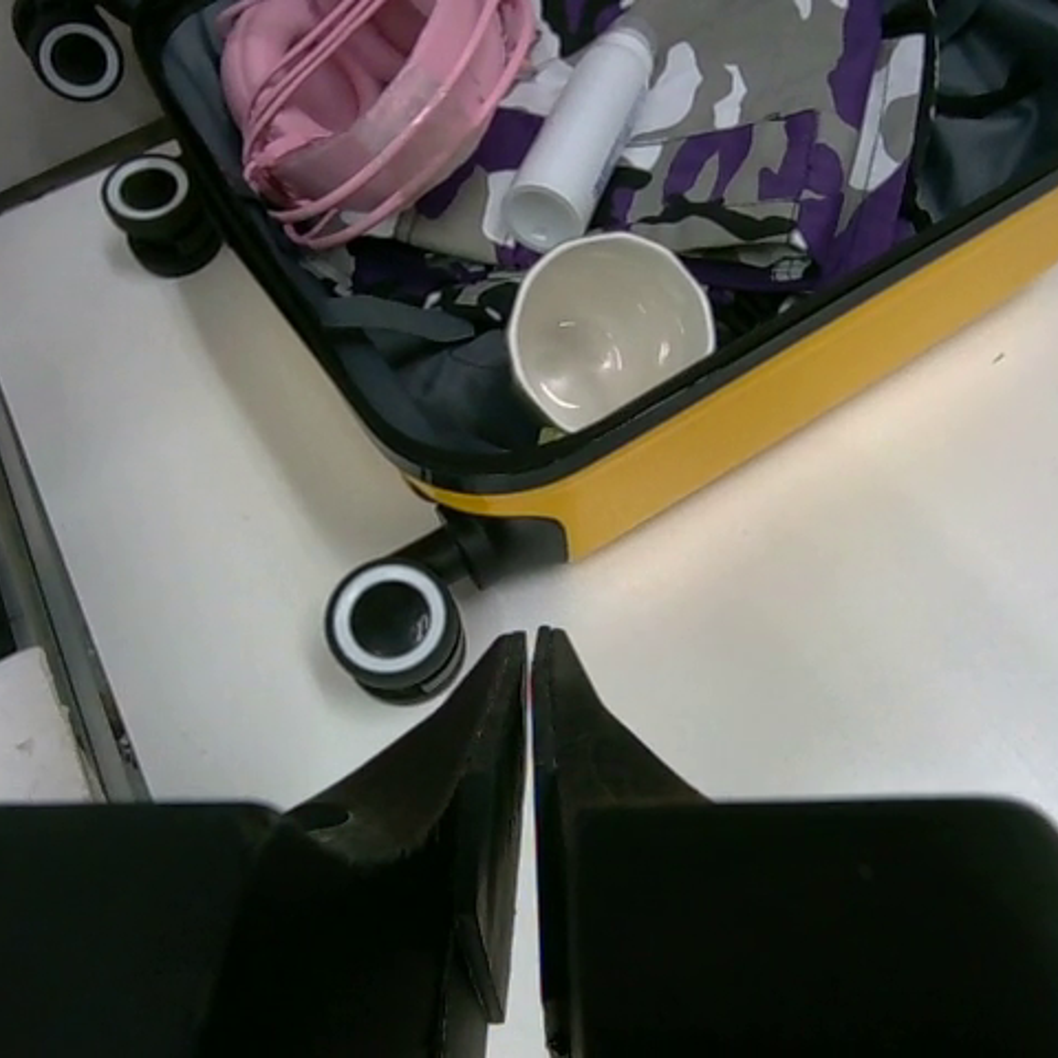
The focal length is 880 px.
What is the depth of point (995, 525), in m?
0.405
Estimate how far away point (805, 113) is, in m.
0.441
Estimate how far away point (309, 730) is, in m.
0.384
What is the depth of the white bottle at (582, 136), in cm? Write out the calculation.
Physical size ≈ 4.1 cm
Edges: (545, 119), (617, 153)
Size in pixels = √((617 − 545)² + (153 − 119)²) = 80 px
Distance from the camera = focal length × physical size / size in pixels = 880 × 4.1 / 80 = 45.1 cm
